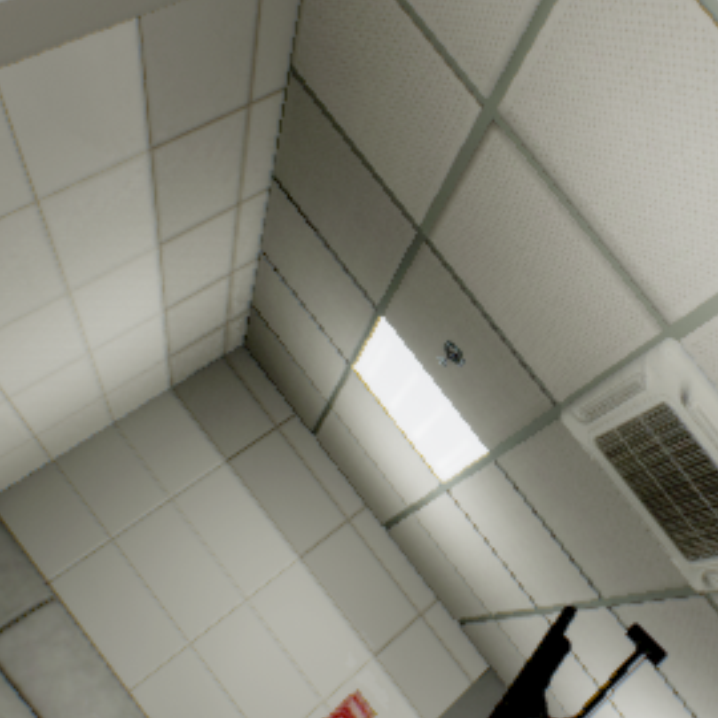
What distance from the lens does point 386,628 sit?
285 inches

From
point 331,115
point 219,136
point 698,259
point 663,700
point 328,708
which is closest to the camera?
point 698,259

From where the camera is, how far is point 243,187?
490cm

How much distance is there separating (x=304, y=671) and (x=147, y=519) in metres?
1.71

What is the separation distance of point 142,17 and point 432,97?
1.03m

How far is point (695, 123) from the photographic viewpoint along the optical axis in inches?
84.3

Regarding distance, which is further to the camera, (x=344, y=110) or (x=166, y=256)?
(x=166, y=256)

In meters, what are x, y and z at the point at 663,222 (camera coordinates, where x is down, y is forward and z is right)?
(-0.42, 2.46, 0.93)

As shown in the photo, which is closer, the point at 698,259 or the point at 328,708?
the point at 698,259

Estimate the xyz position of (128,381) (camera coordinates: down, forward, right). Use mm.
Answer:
(147, 6703, -1583)

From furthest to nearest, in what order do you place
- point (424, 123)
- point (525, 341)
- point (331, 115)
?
1. point (331, 115)
2. point (525, 341)
3. point (424, 123)

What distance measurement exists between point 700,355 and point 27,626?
5.53 meters

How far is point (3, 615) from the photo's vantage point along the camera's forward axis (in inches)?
261

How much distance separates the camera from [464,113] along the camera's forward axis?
9.94 feet

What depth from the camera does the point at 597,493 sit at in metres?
3.84

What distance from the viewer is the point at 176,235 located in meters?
4.93

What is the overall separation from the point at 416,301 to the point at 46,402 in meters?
2.86

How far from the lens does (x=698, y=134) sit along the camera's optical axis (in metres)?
2.15

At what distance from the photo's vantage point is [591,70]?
2364 millimetres

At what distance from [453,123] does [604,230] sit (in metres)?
0.76

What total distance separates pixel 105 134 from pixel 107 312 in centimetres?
181

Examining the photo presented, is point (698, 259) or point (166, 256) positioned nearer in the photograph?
point (698, 259)

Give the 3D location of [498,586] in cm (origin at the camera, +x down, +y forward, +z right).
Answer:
(155, 582, 98)
